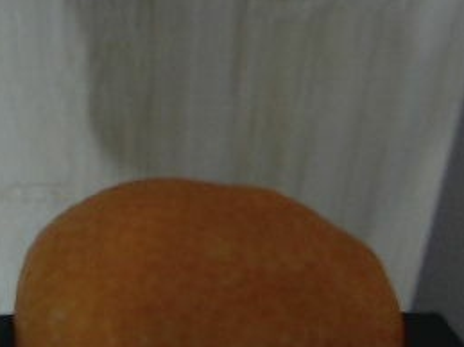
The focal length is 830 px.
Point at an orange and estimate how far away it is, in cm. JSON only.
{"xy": [210, 333], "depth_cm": 12.0}
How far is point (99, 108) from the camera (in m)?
0.195
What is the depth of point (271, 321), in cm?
12.2
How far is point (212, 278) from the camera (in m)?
0.125
